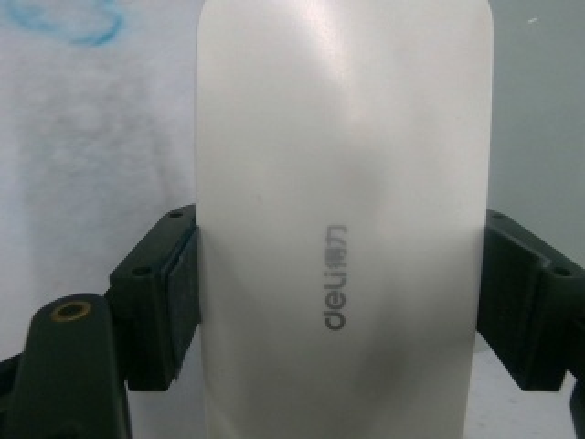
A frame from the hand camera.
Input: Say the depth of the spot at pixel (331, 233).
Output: 8.5 cm.
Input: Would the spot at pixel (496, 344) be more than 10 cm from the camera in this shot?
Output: Nope.
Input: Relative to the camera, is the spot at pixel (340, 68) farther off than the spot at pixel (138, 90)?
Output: Nope.
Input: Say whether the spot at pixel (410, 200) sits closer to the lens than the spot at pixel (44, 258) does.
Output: Yep.
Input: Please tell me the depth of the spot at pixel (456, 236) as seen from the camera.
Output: 8.5 cm.
